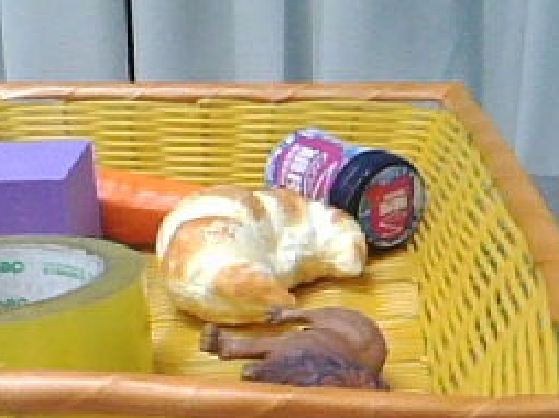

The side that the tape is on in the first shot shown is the left.
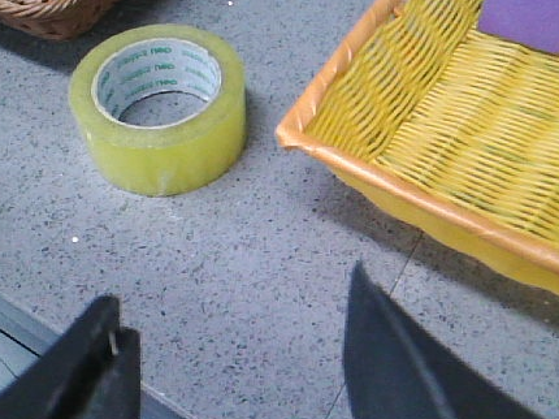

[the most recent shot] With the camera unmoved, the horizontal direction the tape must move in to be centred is right.
